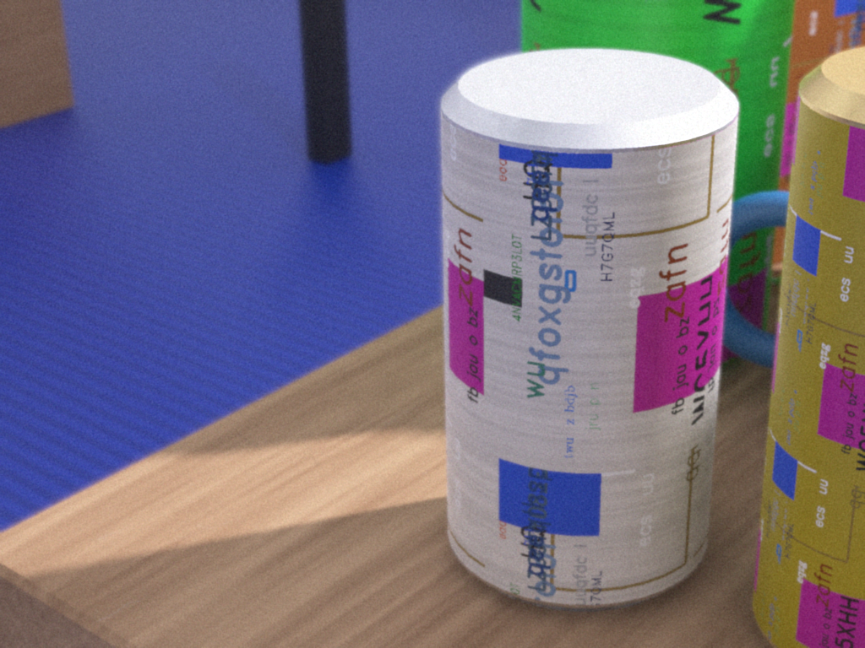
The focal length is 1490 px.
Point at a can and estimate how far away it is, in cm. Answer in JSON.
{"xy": [584, 320], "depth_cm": 32.0}
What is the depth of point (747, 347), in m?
0.436
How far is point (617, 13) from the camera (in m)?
0.412
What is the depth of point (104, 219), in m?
2.422
